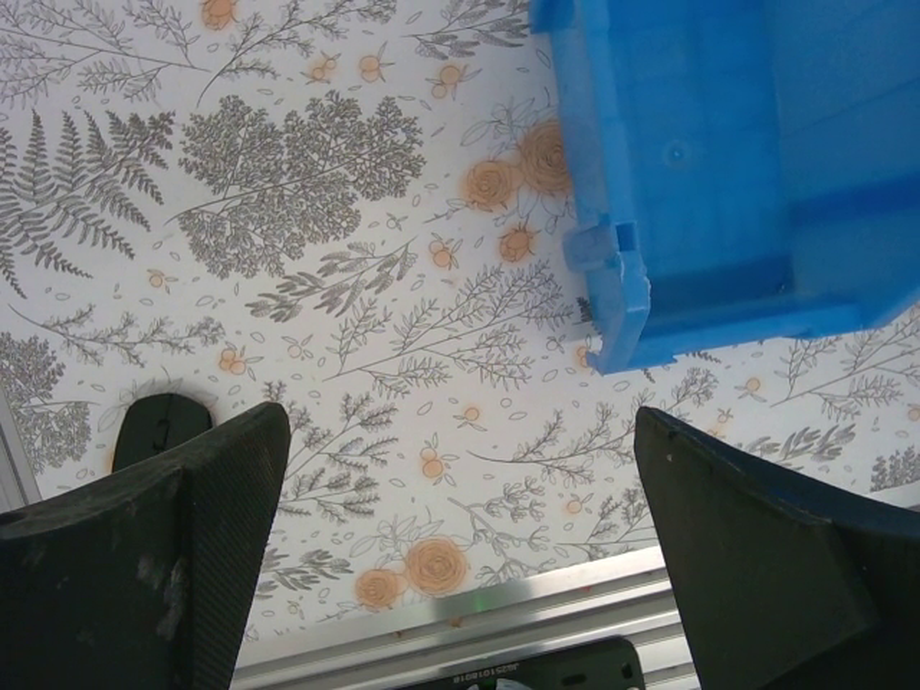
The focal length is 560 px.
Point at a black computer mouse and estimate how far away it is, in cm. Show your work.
Location: (167, 420)
Edges: (118, 439), (200, 405)
Size in pixels = √((200 − 118)² + (439 − 405)²) = 89 px
Real size ≈ 5.1 cm
Distance = focal length × real size / size in pixels = 560 × 5.1 / 89 = 32.1 cm
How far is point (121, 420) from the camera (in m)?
0.354
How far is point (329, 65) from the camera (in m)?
0.331
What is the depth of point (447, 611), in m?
0.371
